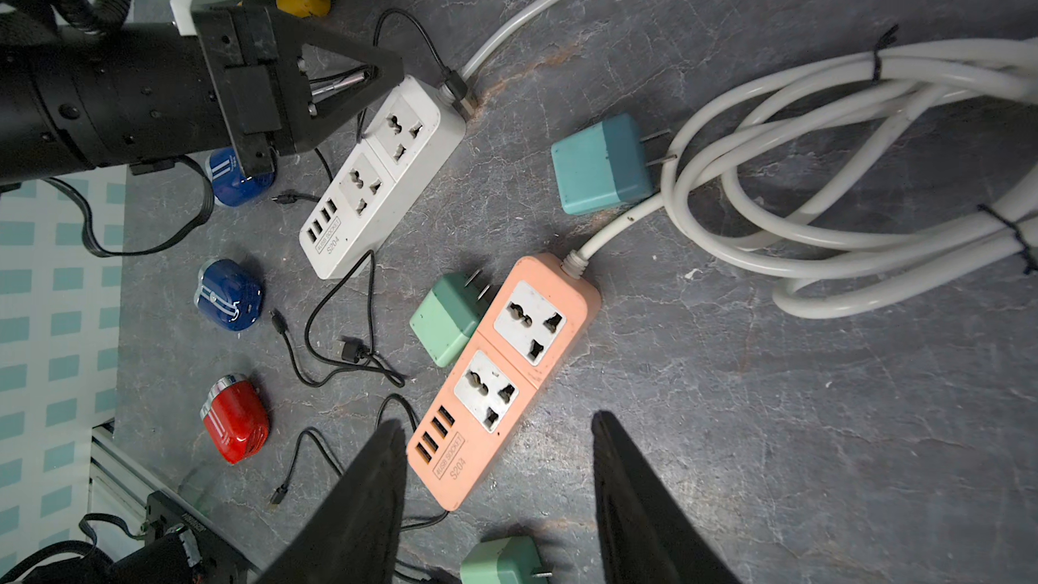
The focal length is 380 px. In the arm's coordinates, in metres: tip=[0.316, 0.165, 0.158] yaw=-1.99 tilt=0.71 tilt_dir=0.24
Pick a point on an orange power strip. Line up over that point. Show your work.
Orange power strip: pixel (455, 471)
Going straight down, the gripper lands at: (614, 346)
Offset right in the picture: about -0.092 m
Offset up in the picture: about -0.075 m
Picture right, in the arm's axes = (cos(yaw), sin(yaw)) = (cos(-1.99), sin(-1.99)) = (-0.407, -0.913)
Picture up, in the arm's axes = (-sin(yaw), cos(yaw)) = (0.913, -0.407)
Move = offset right * picture right + offset up * picture up = -0.092 * (-0.407, -0.913) + (-0.075) * (0.913, -0.407) = (-0.031, 0.115) m
New position = tip + move = (0.316, 0.165) + (-0.031, 0.115) = (0.285, 0.280) m
Distance to move = sqrt((-0.031)^2 + 0.115^2) = 0.119 m
Lined up to begin with (within 0.02 m)? 0.119 >= 0.02, so no
